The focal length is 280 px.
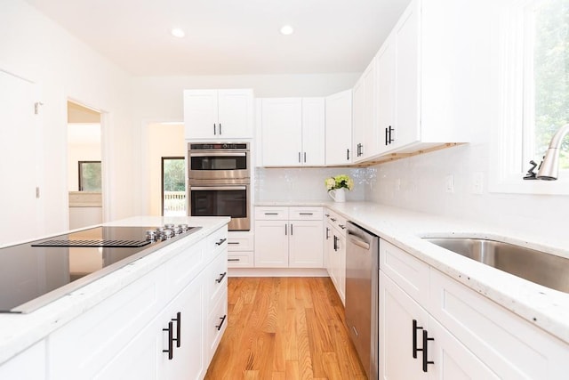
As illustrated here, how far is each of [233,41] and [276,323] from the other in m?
2.87

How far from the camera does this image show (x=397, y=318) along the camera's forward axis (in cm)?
122

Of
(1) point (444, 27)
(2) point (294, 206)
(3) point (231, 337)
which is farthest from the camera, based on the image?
(2) point (294, 206)

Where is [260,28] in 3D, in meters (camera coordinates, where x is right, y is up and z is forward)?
(-0.25, 1.62, 2.85)

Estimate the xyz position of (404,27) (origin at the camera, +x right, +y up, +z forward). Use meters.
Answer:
(0.76, 1.03, 1.79)

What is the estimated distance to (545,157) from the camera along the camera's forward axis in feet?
3.22

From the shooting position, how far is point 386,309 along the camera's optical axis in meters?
1.36

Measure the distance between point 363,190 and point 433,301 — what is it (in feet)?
10.2

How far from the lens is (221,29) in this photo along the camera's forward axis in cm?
288

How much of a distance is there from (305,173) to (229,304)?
2.04 meters

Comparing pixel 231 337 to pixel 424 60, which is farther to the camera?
pixel 231 337

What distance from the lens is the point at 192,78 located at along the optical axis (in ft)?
13.4

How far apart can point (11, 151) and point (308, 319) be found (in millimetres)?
2853

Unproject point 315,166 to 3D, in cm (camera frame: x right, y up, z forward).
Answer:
(42, 32, 388)

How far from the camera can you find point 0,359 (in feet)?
1.33

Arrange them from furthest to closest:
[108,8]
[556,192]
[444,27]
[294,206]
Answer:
1. [294,206]
2. [108,8]
3. [444,27]
4. [556,192]

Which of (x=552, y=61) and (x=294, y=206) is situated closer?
(x=552, y=61)

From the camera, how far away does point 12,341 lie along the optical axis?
43 cm

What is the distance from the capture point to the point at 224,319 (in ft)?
6.31

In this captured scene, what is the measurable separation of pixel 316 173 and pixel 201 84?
2089 mm

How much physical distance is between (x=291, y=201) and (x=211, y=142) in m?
1.30

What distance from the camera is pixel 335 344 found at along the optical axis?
200 centimetres

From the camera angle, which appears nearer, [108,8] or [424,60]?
[424,60]
